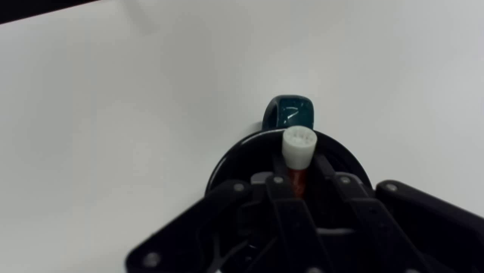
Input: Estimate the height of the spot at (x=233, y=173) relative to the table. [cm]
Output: 7.8 cm
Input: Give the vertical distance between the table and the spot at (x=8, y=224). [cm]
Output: 0.0 cm
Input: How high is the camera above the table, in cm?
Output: 25.1 cm
